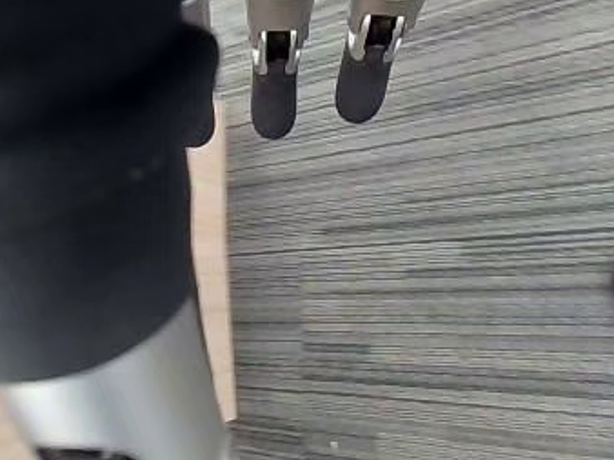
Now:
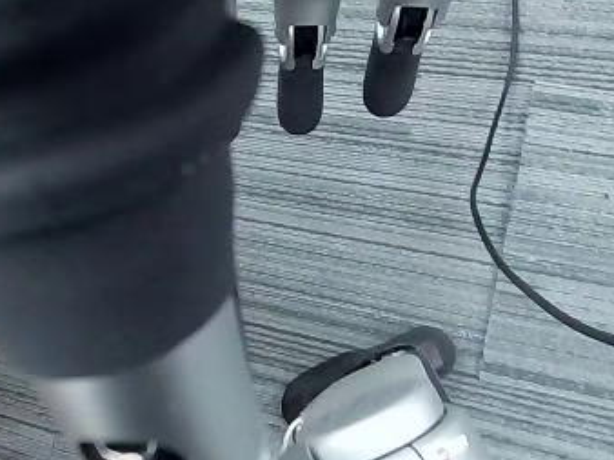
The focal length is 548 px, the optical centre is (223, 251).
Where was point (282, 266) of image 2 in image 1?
[495, 169]
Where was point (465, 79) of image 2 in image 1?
out of view
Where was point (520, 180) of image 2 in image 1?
out of view
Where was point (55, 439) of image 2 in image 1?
[305, 399]
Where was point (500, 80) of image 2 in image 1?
out of view
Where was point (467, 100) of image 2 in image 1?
out of view
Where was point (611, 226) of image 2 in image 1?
out of view
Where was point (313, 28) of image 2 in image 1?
on the gripper
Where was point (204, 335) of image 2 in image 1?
on the gripper
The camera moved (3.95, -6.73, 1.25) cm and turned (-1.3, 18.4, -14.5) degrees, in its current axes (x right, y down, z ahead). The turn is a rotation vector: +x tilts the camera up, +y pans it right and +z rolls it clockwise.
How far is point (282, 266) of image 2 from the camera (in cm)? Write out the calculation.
In image 1: (495, 169)
Lens distortion: small
Without the rotation = (495, 169) rotated by (1.3, -18.4, 14.5) degrees = (314, 208)
Shift in y = 208 - 266 = -58 px
Pixels from centre = 208 - 251 = -43 px
Depth = (focal length × move down - pixels from centre × move ahead) / shift = (548 × (-6.73) - (-43) × 1.25) / (-58) = (-3688.04 - (-53.75)) / (-58) = -3634.29 / (-58) = 62.7 cm
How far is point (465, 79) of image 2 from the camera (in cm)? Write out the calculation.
In image 1: out of view, so can't triangulate
Estimated depth ≈ 60.5 cm
